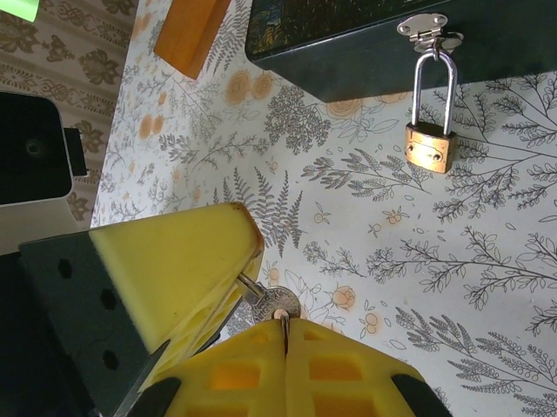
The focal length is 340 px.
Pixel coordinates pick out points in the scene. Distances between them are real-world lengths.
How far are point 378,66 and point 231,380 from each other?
0.648ft

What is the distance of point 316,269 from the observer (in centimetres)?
27.3

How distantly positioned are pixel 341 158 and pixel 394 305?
117 mm

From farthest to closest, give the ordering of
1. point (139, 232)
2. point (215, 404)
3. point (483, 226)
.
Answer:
1. point (483, 226)
2. point (139, 232)
3. point (215, 404)

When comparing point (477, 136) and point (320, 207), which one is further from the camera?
point (320, 207)

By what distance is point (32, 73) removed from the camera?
0.590 meters

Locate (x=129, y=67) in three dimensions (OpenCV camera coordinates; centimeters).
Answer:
(-27.0, -25.1, 60.0)

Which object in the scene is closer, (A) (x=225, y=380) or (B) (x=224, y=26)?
(A) (x=225, y=380)

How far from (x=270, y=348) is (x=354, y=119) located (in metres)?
0.226

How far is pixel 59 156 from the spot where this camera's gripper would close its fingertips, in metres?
0.118

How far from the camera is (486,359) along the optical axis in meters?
0.187

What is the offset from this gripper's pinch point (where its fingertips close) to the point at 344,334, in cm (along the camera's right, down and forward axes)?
(4.5, 5.7, 15.5)

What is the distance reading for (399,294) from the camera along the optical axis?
225 millimetres

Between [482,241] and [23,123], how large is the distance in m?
0.232

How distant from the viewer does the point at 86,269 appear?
8.8 cm

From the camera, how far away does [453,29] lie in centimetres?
15.9

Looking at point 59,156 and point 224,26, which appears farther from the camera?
point 224,26

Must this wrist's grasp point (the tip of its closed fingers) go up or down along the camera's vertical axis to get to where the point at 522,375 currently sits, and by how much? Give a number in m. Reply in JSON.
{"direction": "down", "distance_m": 0.052}

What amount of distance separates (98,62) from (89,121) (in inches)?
4.59

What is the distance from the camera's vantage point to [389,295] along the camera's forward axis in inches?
9.03

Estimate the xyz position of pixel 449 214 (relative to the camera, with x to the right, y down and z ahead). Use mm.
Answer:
(105, 4, 211)

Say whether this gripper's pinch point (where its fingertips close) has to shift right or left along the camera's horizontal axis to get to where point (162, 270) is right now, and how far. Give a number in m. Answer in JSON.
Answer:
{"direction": "left", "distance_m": 0.031}

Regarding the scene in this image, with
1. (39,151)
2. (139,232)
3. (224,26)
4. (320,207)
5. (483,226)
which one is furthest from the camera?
(224,26)

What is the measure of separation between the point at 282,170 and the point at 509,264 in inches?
7.47

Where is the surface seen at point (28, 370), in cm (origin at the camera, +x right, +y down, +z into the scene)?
(-7.7, 5.0, 10.3)

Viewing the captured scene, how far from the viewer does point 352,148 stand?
0.871 ft

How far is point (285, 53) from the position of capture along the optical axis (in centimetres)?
20.8
